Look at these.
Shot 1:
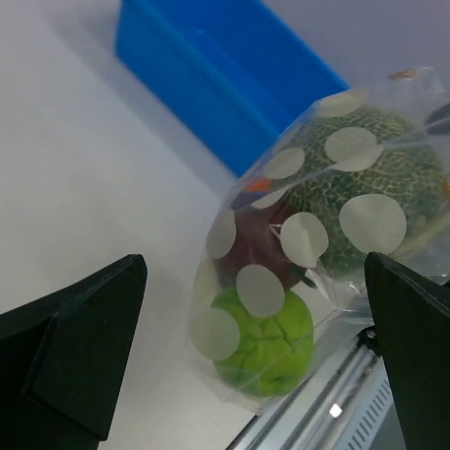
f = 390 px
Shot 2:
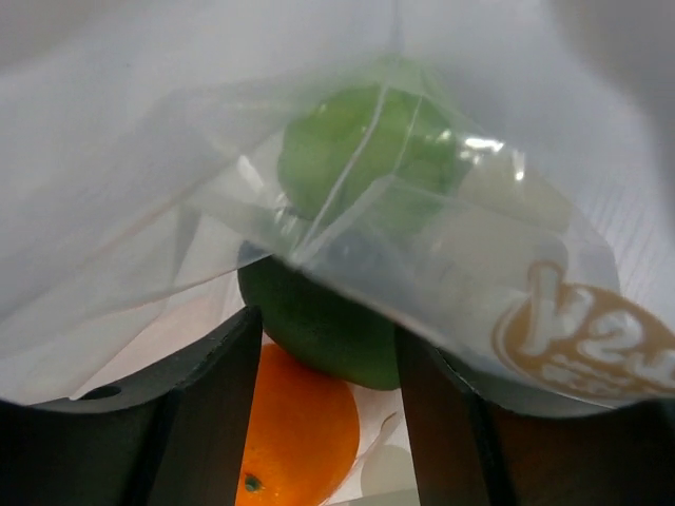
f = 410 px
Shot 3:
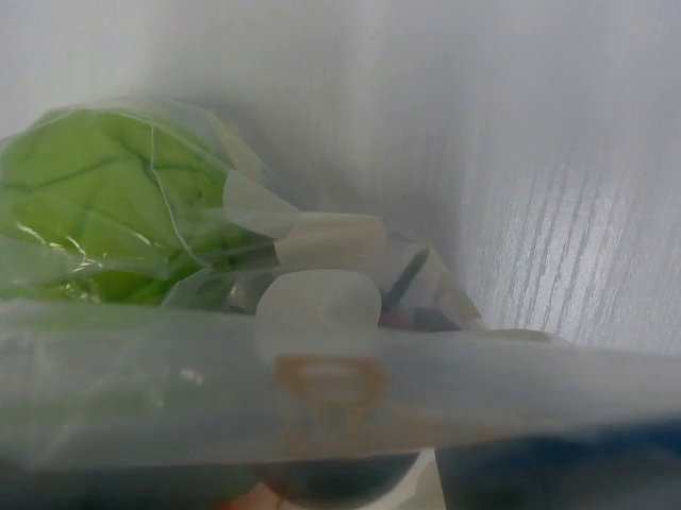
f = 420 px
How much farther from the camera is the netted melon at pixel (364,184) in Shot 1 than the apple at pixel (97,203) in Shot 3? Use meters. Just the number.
0.082

